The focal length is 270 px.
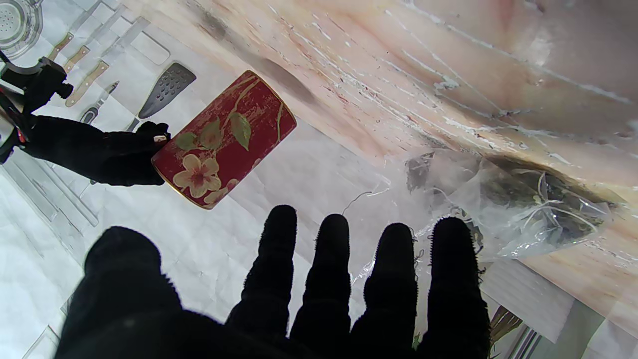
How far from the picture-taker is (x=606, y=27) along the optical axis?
3.25 inches

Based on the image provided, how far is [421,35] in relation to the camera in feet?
0.456

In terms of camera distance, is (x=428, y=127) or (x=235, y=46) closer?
(x=428, y=127)

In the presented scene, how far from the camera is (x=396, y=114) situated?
0.254m

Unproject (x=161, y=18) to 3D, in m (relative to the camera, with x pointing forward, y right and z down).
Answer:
(0.619, -0.361, -0.386)

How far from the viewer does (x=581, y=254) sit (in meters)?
0.280

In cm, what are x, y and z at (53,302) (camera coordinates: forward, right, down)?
(62.8, -62.2, 27.2)

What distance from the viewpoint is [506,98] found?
5.56 inches

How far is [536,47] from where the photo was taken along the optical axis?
0.105 metres

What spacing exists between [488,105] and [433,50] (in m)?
0.047

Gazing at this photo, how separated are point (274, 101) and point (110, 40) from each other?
0.699m

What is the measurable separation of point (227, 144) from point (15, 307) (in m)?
0.764

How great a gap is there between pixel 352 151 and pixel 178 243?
1.450 ft

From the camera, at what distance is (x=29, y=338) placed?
2.023 feet

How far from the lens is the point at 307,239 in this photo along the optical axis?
1.921ft

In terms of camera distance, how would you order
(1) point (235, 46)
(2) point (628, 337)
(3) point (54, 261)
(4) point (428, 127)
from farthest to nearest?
(3) point (54, 261) > (2) point (628, 337) > (1) point (235, 46) > (4) point (428, 127)

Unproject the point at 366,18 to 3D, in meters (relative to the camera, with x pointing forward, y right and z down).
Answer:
(0.154, 0.027, -0.095)

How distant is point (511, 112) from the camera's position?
0.150 m

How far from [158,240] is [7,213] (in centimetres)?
43.8

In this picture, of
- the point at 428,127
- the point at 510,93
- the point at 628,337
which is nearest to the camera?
the point at 510,93

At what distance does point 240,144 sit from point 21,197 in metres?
0.754

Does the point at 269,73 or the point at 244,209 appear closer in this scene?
the point at 269,73

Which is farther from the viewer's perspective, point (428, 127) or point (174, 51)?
point (174, 51)
